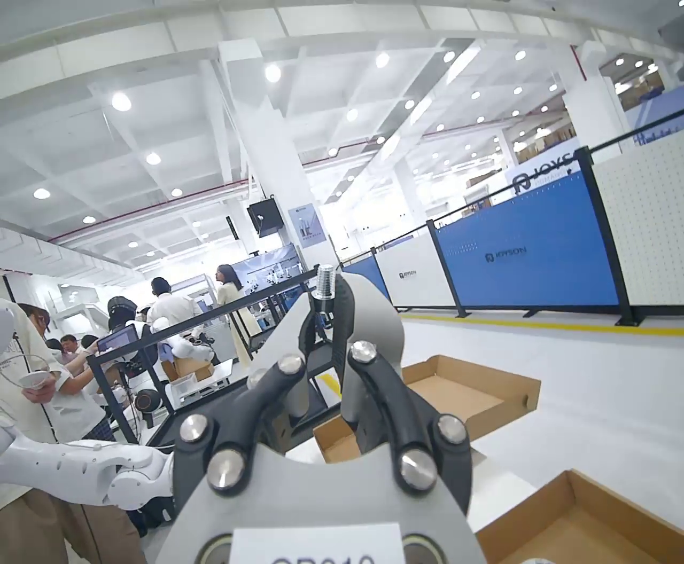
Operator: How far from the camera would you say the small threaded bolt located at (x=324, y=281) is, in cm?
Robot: 12.4 cm
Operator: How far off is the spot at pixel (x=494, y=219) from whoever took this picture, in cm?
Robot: 187.3 cm
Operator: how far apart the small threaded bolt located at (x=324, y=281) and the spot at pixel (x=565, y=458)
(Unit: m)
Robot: 1.275 m
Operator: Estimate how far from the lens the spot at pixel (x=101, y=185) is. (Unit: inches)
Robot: 141.9 in
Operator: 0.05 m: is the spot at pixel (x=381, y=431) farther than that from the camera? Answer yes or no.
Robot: yes
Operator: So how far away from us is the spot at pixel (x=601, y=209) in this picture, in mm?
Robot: 1278 mm
